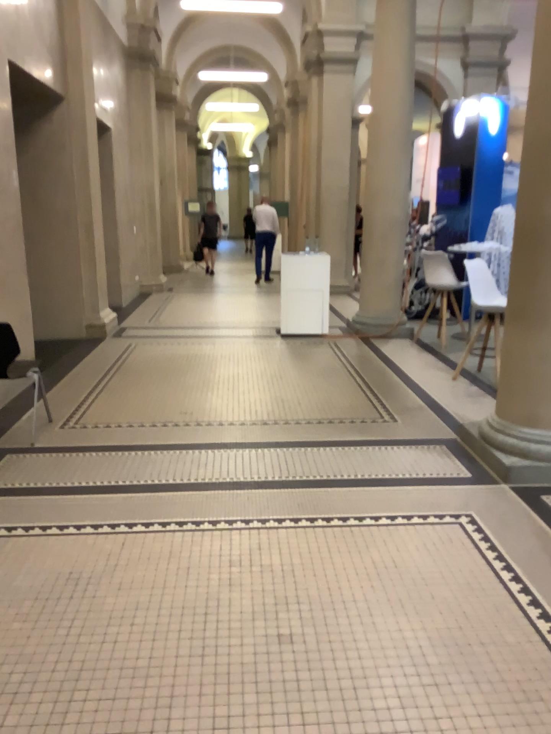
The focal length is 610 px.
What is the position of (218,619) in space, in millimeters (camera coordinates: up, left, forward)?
(-947, 204, 2201)

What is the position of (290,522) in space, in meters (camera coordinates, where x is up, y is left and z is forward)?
(-0.78, -0.07, 2.91)

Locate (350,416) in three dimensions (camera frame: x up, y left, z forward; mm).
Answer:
(-408, -544, 4344)

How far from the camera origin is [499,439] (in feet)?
11.5

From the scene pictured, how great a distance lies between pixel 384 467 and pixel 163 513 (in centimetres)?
130

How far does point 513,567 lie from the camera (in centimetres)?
251

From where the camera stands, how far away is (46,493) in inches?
125

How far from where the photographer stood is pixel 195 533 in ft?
9.18

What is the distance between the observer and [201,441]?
386cm

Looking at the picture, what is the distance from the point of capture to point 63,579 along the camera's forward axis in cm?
243

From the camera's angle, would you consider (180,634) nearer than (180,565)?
Yes

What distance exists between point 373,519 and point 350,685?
108 cm

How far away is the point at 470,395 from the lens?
4.71 m

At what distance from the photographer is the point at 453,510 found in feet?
9.85

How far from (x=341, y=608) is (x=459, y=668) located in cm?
46

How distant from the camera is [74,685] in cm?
190

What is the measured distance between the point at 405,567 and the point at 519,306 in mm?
1627

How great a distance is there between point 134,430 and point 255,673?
232cm

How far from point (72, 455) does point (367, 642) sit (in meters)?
2.21
